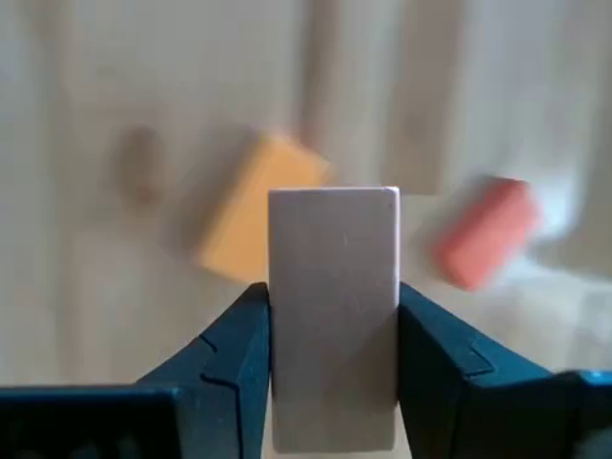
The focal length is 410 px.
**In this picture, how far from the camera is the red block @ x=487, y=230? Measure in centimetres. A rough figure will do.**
22 cm.

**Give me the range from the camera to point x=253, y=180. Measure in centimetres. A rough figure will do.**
17 cm.

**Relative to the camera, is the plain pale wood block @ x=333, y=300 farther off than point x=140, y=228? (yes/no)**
No.

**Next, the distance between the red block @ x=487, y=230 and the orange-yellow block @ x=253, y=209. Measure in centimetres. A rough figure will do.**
13 cm.

